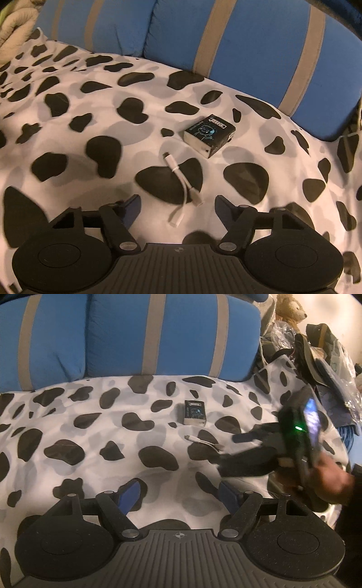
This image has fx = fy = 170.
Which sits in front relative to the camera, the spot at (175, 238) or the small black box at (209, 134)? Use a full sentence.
Between the small black box at (209, 134) and the spot at (175, 238), the nearer to the camera turns out to be the spot at (175, 238).
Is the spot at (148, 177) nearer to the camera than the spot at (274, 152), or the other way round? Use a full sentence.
Of the spot at (148, 177) and the spot at (274, 152), the one nearer the lens is the spot at (148, 177).
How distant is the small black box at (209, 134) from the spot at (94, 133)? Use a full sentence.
distance from the spot at (94, 133) to the small black box at (209, 134) is roughly 17.6 centimeters
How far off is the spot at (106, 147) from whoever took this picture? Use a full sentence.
The range from the camera to the spot at (106, 147) is 22.6 centimeters.
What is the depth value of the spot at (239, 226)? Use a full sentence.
The camera is separated from the spot at (239, 226) by 6.9 centimeters.
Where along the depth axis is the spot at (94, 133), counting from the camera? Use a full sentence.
Judging by eye, the spot at (94, 133) is 24.0 centimeters from the camera.
